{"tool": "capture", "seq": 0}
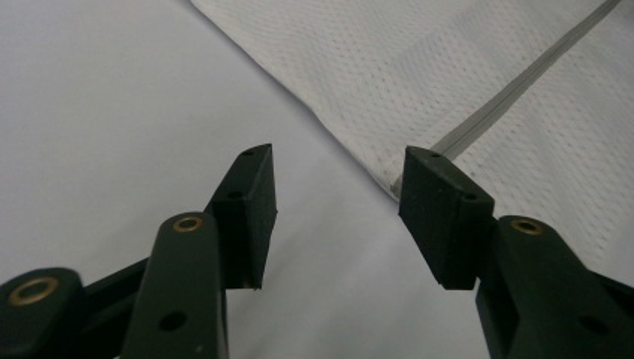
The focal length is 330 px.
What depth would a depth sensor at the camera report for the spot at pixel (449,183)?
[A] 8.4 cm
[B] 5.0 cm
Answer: A
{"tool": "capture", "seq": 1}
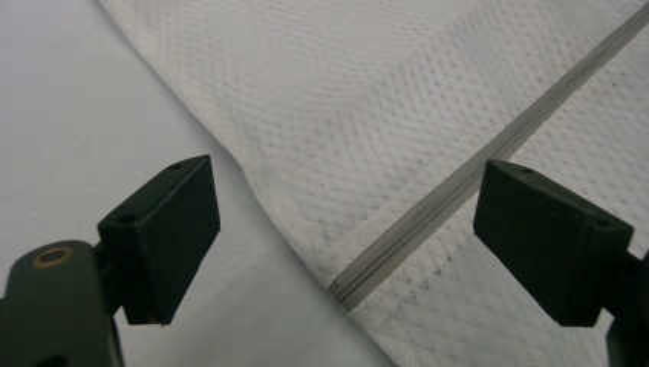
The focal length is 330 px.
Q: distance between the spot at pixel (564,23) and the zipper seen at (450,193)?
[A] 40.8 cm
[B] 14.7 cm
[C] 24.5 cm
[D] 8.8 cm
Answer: B
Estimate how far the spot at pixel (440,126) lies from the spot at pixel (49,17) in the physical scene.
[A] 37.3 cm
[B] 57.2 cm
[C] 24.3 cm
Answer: C
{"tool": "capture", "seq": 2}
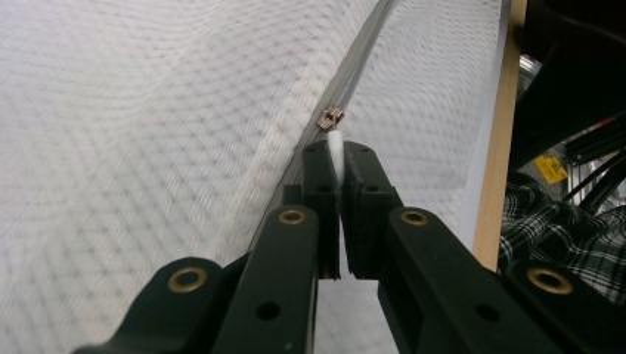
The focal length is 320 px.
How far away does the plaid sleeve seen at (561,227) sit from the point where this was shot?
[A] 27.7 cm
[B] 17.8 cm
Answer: A
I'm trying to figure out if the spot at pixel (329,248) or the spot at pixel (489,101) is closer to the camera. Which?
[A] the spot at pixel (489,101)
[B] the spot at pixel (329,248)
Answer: B
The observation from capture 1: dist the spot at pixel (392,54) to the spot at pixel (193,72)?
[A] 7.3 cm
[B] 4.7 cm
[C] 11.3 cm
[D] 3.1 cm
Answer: C
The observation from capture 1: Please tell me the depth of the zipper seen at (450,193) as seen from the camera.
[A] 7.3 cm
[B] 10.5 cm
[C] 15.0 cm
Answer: C
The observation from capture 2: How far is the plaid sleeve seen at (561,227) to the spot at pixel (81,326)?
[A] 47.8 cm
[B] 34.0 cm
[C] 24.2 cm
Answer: B
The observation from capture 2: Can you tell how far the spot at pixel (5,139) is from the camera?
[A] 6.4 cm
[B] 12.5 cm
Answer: B
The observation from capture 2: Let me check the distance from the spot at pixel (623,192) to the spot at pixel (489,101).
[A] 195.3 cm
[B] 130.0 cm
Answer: B
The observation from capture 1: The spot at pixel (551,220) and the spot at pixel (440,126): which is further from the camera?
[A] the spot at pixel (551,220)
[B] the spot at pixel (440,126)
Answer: B
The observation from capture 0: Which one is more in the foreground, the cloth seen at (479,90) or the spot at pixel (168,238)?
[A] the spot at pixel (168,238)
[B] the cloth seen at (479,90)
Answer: A
